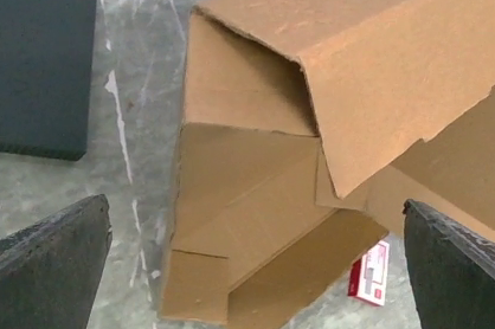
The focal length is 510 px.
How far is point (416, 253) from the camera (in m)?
0.134
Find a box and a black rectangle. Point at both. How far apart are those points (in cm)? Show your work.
Box: pixel (348, 51), depth ~ 19.8 cm
Black rectangle: pixel (17, 56), depth ~ 37.2 cm
Difference across the image ~ 21.9 cm
Depth difference = 37.2 - 19.8 = 17.4 cm
Straight-line distance = sqrt(difference across the image**2 + depth difference**2) = sqrt(21.9**2 + 17.4**2) = 28.0 cm
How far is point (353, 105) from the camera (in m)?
0.205
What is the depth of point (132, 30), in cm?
46.4
